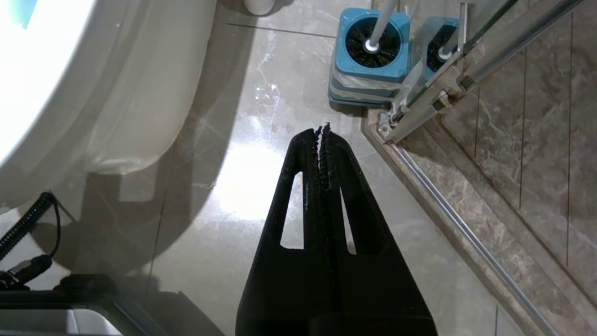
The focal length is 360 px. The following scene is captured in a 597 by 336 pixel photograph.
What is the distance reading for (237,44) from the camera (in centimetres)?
68.7

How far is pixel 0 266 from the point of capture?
634 mm

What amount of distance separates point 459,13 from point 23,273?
62.8cm

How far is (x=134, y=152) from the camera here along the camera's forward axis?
0.581m

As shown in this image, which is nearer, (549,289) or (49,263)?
(49,263)

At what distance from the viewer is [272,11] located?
0.699 m

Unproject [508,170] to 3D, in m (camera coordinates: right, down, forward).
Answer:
(0.366, 0.005, 0.650)

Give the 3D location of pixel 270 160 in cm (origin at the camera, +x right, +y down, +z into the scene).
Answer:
(-5.2, -1.3, 66.0)

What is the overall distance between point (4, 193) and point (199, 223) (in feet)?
1.238

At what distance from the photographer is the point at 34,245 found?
2.088 ft

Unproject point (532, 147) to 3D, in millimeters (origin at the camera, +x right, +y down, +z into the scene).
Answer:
(413, -37, 658)

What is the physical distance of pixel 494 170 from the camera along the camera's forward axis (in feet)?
2.126

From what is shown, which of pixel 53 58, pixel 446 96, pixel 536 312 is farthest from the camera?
pixel 536 312

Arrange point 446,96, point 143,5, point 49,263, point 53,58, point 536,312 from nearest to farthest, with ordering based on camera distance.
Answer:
1. point 53,58
2. point 143,5
3. point 446,96
4. point 49,263
5. point 536,312

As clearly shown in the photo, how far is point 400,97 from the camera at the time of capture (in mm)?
559

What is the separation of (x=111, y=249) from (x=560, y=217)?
78.8cm

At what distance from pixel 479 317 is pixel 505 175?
24.6 cm

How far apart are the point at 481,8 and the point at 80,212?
2.223 ft

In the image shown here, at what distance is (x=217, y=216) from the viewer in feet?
2.112

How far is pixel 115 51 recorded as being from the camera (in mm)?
327

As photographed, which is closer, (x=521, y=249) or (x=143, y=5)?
(x=143, y=5)

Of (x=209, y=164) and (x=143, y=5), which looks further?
(x=209, y=164)

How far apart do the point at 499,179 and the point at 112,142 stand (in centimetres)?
63.4
